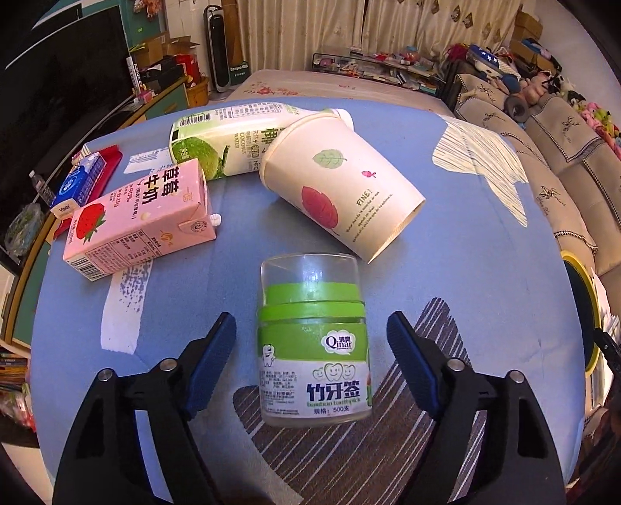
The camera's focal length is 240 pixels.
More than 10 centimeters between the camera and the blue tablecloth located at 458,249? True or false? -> True.
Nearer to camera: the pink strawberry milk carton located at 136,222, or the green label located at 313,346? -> The green label.
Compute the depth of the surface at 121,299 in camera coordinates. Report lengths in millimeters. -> About 133 millimeters.
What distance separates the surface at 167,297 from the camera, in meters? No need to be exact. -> About 0.14 meters.
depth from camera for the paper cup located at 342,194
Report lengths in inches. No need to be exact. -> About 5 inches.
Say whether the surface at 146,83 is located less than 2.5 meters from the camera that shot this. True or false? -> True.
